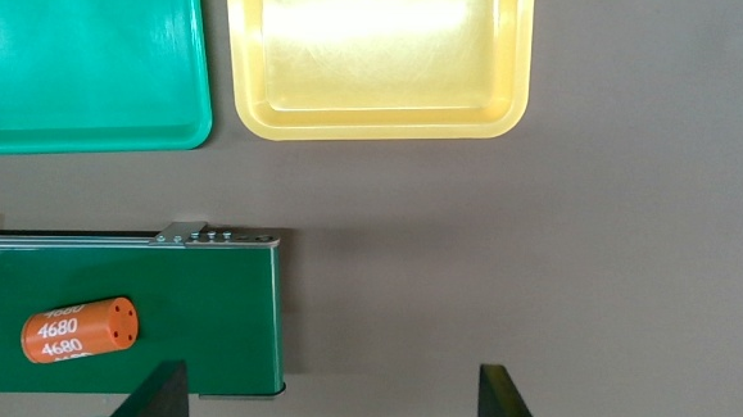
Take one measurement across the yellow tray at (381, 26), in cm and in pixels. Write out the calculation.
Real size ≈ 26.6 cm
Edges: (229, 13), (533, 13)
Size in pixels = 533 - 229 = 304 px
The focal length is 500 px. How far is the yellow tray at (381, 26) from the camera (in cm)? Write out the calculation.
Depth = focal length * real size / size in pixels = 500 * 26.6 / 304 = 43.8 cm
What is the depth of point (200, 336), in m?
0.462
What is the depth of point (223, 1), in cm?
45.2
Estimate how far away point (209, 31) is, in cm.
45.8
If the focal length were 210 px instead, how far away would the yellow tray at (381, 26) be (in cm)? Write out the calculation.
Depth = focal length * real size / size in pixels = 210 * 26.6 / 304 = 18.4 cm
